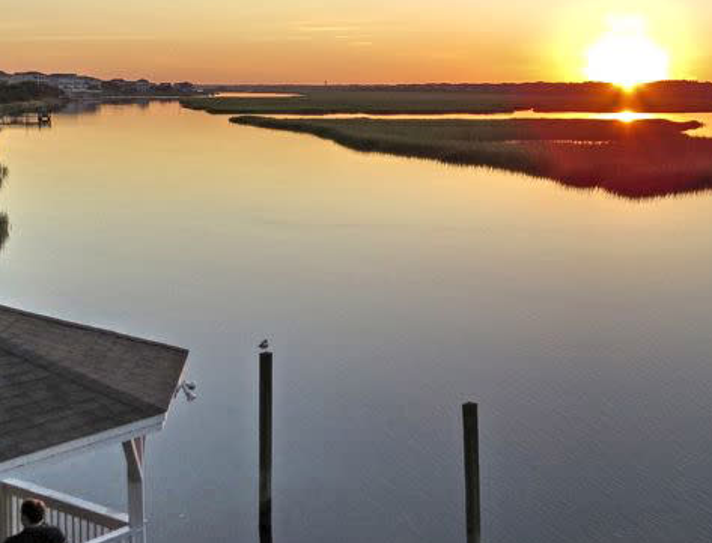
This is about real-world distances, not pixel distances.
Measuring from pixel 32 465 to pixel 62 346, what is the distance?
1859 mm

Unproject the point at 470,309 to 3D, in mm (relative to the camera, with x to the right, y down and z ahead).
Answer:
(3075, 1012, 30955)

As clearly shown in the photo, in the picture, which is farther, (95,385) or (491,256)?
(491,256)

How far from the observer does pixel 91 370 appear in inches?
377

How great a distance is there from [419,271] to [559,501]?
2024cm

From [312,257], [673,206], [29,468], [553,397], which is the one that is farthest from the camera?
[673,206]

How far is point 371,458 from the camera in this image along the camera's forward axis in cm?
1873

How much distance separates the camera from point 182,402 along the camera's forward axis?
2191 cm

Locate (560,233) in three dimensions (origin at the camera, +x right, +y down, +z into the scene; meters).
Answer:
(8.06, -1.48, 45.33)

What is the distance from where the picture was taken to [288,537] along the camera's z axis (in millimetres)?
15709

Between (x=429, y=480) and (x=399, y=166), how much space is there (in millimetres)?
59173

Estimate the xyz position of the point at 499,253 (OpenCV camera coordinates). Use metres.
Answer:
(5.04, -0.63, 40.57)

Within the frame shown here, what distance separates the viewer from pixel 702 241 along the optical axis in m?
42.9

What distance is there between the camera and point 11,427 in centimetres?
851

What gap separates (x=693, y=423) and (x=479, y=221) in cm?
2867

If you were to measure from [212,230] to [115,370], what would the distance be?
36.6 meters

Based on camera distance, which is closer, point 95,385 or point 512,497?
point 95,385

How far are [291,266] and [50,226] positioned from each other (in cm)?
1334

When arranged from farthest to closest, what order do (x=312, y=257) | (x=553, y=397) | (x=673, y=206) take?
(x=673, y=206)
(x=312, y=257)
(x=553, y=397)

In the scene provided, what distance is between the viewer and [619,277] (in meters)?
35.9

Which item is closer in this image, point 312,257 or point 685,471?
point 685,471

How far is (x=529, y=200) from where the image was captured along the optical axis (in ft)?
186

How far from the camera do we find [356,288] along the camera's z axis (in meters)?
34.0
